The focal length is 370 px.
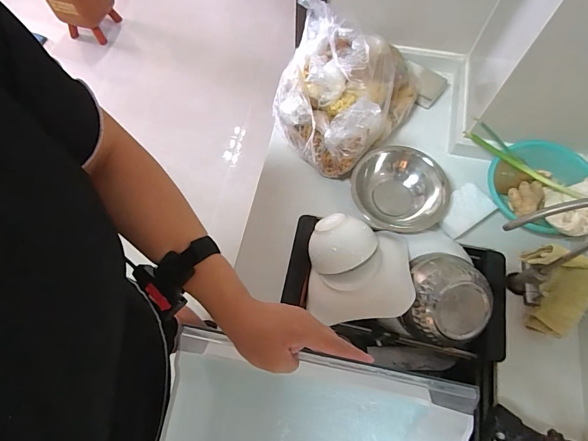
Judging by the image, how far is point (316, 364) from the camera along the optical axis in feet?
1.802

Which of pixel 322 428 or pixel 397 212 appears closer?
pixel 322 428

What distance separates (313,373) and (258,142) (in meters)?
1.428

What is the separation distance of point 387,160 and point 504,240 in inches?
10.13

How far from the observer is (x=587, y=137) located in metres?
0.663

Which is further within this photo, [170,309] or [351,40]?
[351,40]

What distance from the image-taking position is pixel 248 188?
1755mm

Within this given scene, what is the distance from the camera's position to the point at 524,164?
691mm

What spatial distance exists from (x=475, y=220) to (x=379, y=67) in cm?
34.2

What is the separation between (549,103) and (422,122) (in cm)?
22.8

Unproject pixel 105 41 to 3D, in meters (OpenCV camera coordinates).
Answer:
(-1.033, -0.977, 1.958)

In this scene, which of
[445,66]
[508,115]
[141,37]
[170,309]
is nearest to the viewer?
[170,309]

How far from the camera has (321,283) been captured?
0.626 m

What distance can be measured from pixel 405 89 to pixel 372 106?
236mm

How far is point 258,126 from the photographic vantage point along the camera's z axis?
6.193 feet

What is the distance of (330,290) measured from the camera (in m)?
0.615

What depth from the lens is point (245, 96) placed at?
202.4cm

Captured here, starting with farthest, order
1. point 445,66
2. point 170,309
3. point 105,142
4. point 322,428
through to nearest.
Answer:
1. point 445,66
2. point 322,428
3. point 170,309
4. point 105,142

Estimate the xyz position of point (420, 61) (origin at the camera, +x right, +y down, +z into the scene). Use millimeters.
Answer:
(284, -359, 846)

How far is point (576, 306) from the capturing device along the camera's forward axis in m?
0.598

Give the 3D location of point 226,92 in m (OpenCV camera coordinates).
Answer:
(-0.381, -0.718, 2.046)

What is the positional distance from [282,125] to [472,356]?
1.828 ft

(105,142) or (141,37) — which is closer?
(105,142)
